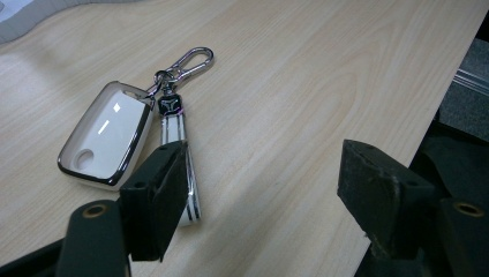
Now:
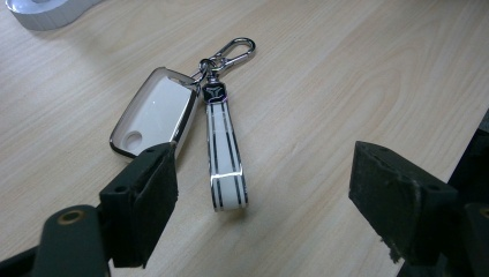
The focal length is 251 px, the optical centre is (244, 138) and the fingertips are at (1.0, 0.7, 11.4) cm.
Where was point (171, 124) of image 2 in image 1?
[125, 139]
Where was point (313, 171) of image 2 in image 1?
[269, 180]
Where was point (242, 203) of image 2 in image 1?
[194, 219]
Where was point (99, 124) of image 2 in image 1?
[51, 142]
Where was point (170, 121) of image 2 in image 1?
[124, 137]
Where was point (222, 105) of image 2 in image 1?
[177, 118]
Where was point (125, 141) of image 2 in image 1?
[76, 160]
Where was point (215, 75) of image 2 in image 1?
[172, 87]
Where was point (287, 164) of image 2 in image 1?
[244, 174]
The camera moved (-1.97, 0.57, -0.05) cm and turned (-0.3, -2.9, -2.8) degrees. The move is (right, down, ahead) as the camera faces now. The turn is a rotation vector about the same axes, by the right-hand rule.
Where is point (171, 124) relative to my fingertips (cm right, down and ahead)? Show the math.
Match in image 1: (125, 139)
Lens distortion: small
Without the rotation = (125, 139) rotated by (0.3, 2.9, 2.8) degrees = (140, 132)
Parallax in x = 140 - 171 = -31 px
Pixels from centre = 140 - 244 = -104 px
Depth = (focal length * move right - pixels from centre * move ahead) / parallax = (251 * (-1.97) - (-104) * (-0.05)) / (-31) = (-494.47 - 5.2) / (-31) = -499.67 / (-31) = 16.1 cm
Right of the camera = (x - centre x) * depth / focal length = (171 - 244) * 16.1 / 251 = -4.7 cm
Down from the camera = (y - centre y) * depth / focal length = (124 - 138) * 16.1 / 251 = -0.9 cm
Offset = (right, down, depth) - fingertips = (-4.7, -0.9, 16.1) - (1.0, 0.7, 11.4) = (-5.7, -1.6, 4.7) cm
Between the fingers? no
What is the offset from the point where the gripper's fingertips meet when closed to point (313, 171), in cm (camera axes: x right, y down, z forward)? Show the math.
Match in image 1: (269, 180)
Lens distortion: small
Without the rotation = (269, 180) rotated by (0.3, 2.9, 2.8) degrees = (280, 180)
Parallax in x = 280 - 313 = -33 px
Pixels from centre = 280 - 244 = 36 px
Depth = (focal length * move right - pixels from centre * move ahead) / parallax = (251 * (-1.97) - 36 * (-0.05)) / (-33) = (-494.47 - (-1.8)) / (-33) = -492.67 / (-33) = 14.9 cm
Right of the camera = (x - centre x) * depth / focal length = (313 - 244) * 14.9 / 251 = 4.1 cm
Down from the camera = (y - centre y) * depth / focal length = (171 - 138) * 14.9 / 251 = 2.0 cm
Offset = (right, down, depth) - fingertips = (4.1, 2.0, 14.9) - (1.0, 0.7, 11.4) = (3.1, 1.3, 3.5) cm
Between the fingers? no
